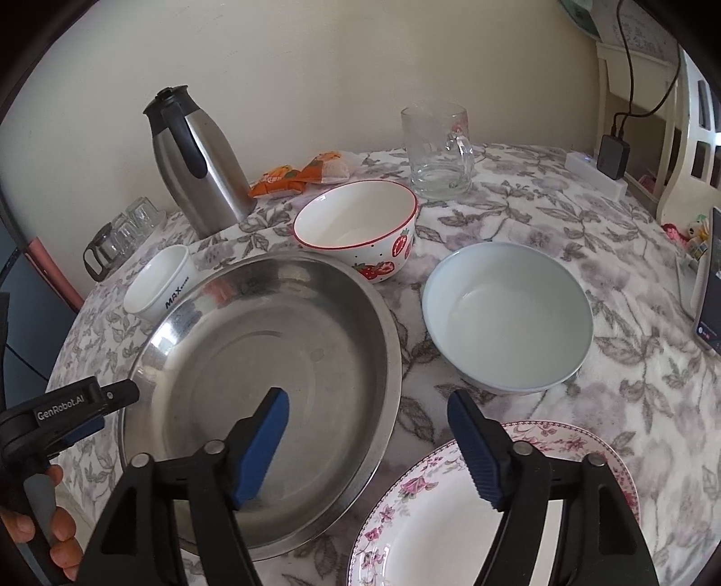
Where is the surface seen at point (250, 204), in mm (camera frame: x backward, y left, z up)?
(-415, 197, 192)

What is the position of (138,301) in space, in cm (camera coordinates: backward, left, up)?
(-27.7, 30.3, 2.2)

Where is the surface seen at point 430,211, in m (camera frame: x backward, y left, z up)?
(-0.301, -0.075, 0.124)

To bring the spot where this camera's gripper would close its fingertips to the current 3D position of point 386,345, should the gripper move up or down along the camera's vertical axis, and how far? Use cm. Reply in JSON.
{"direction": "up", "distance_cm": 2.2}

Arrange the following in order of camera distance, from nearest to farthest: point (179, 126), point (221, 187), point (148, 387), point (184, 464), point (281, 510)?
point (184, 464) → point (281, 510) → point (148, 387) → point (179, 126) → point (221, 187)

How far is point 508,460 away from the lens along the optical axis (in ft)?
0.213

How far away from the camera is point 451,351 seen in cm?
17.5

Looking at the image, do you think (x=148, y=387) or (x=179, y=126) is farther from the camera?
(x=179, y=126)

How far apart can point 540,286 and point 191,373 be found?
29.0cm

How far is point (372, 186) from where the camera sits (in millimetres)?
263

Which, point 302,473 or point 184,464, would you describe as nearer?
point 184,464

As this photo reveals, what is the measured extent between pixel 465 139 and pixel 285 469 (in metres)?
0.332

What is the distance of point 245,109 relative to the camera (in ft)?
1.355

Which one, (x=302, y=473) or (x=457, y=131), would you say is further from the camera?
(x=457, y=131)

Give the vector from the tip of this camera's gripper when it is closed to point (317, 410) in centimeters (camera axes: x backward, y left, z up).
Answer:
(-3.9, 3.2, -2.3)

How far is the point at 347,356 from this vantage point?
18.6cm

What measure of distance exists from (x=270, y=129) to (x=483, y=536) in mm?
680

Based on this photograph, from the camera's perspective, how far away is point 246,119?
16.96 inches

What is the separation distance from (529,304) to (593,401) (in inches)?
3.56

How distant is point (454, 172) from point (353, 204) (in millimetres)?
129

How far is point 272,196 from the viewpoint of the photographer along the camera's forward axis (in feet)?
1.355

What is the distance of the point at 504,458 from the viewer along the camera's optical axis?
6.6cm

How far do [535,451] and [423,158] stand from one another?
0.318 metres

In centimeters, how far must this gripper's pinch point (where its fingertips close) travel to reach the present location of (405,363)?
7.4

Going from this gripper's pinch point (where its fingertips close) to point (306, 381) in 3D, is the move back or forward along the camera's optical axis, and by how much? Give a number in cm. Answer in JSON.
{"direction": "forward", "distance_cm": 5.4}

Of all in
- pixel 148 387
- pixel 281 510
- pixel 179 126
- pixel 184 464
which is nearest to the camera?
pixel 184 464

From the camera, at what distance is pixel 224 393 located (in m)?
0.189
